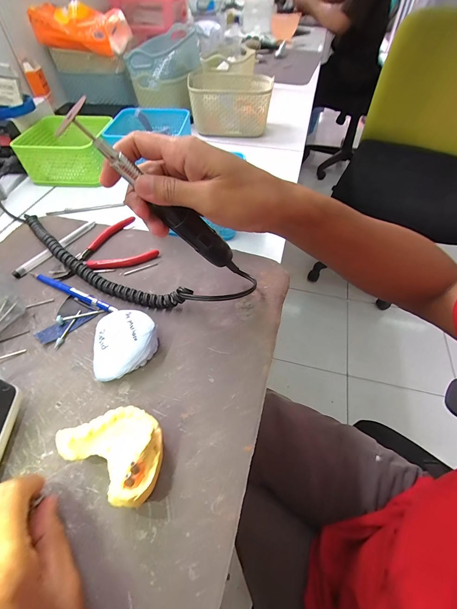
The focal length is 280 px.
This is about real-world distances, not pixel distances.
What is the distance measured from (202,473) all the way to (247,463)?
0.035m

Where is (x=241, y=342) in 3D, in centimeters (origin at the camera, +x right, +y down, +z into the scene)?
(1.3, 3.8, 28.3)

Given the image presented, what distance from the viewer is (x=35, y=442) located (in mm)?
226

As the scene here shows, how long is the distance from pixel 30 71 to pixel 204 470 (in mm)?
779

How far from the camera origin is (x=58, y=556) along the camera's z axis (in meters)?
0.164

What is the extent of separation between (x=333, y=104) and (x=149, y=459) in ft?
6.157

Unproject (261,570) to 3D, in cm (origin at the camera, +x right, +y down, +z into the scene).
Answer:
(4.5, 37.0, 38.7)

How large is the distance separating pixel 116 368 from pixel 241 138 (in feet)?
1.780

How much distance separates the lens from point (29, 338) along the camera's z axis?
28.4cm

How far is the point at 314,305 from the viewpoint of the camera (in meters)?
1.171

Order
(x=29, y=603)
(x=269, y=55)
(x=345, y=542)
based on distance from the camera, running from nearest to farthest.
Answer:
(x=29, y=603) → (x=345, y=542) → (x=269, y=55)

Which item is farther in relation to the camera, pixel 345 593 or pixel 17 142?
pixel 17 142

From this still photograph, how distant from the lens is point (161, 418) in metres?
0.238

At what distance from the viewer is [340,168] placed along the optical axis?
202.4cm

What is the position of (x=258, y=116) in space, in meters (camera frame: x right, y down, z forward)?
(0.061, -0.377, 0.558)

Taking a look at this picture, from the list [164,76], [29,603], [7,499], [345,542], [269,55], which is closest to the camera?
[29,603]

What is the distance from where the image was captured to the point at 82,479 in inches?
8.27

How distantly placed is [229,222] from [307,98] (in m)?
0.711

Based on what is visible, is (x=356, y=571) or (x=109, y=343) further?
(x=356, y=571)

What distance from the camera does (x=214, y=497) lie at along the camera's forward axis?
0.204m

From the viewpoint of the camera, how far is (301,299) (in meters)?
1.179

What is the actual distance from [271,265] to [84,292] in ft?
0.739

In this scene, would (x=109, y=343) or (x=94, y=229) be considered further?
(x=94, y=229)
